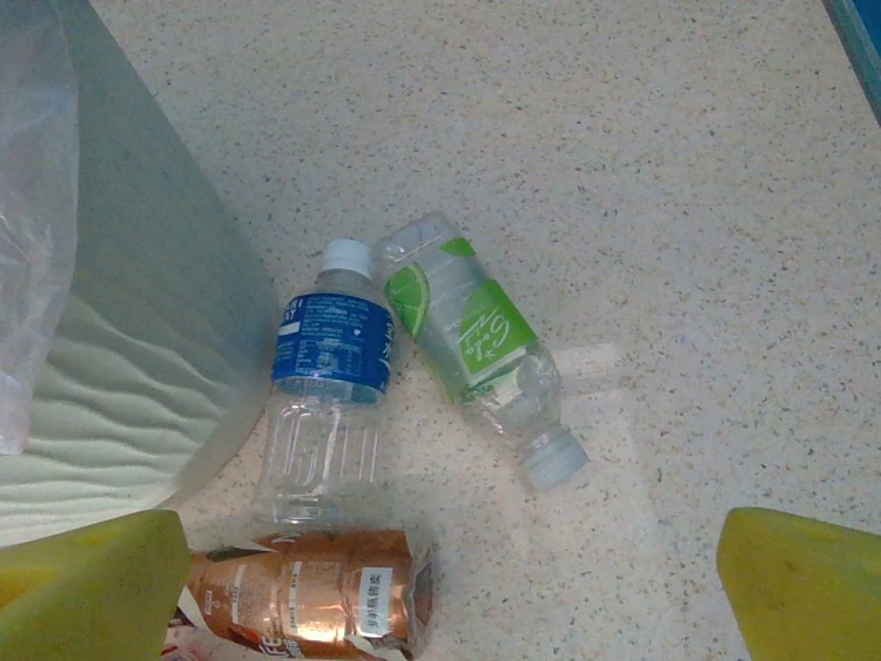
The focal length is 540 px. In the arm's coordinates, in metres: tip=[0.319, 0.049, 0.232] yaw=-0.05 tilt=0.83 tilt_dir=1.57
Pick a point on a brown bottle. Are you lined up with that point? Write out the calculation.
Brown bottle: at (310, 592)
Where the gripper would land if it went straight down: (472, 541)
Error right in the image ≈ -0.072 m
Error up in the image ≈ -0.022 m
Image right, in the arm's axes = (cos(yaw), sin(yaw)) = (cos(-0.05), sin(-0.05)) = (0.999, -0.050)
Image up, in the arm's axes = (-sin(yaw), cos(yaw)) = (0.050, 0.999)
Move = error right × image right + error up × image up = -0.072 × (0.999, -0.050) + (-0.022) × (0.050, 0.999) = (-0.073, -0.018) m
Target = tip + move = (0.319, 0.049) + (-0.073, -0.018) = (0.246, 0.031) m
Distance to move = √((-0.073)² + (-0.018)²) = 0.075 m
Lined up (within 0.02 m)? 0.075 ≥ 0.02, so no
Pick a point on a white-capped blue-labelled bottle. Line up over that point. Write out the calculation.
White-capped blue-labelled bottle: at (331, 379)
Where the gripper would land if it went straight down: (472, 541)
Error right in the image ≈ -0.068 m
Error up in the image ≈ 0.077 m
Image right, in the arm's axes = (cos(yaw), sin(yaw)) = (cos(-0.05), sin(-0.05)) = (0.999, -0.050)
Image up, in the arm's axes = (-sin(yaw), cos(yaw)) = (0.050, 0.999)
Move = error right × image right + error up × image up = -0.068 × (0.999, -0.050) + 0.077 × (0.050, 0.999) = (-0.064, 0.080) m
Target = tip + move = (0.319, 0.049) + (-0.064, 0.080) = (0.255, 0.129) m
Distance to move = √((-0.064)² + 0.080²) = 0.102 m
Lined up to begin with (within 0.02 m)? 0.102 ≥ 0.02, so no
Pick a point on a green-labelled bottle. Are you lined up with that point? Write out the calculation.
Green-labelled bottle: at (475, 338)
Where the gripper would land if it went straight down: (472, 541)
Error right in the image ≈ 0.005 m
Error up in the image ≈ 0.097 m
Image right, in the arm's axes = (cos(yaw), sin(yaw)) = (cos(-0.05), sin(-0.05)) = (0.999, -0.050)
Image up, in the arm's axes = (-sin(yaw), cos(yaw)) = (0.050, 0.999)
Move = error right × image right + error up × image up = 0.005 × (0.999, -0.050) + 0.097 × (0.050, 0.999) = (0.010, 0.097) m
Target = tip + move = (0.319, 0.049) + (0.010, 0.097) = (0.329, 0.146) m
Distance to move = √(0.010² + 0.097²) = 0.098 m
Lined up (within 0.02 m)? 0.098 ≥ 0.02, so no
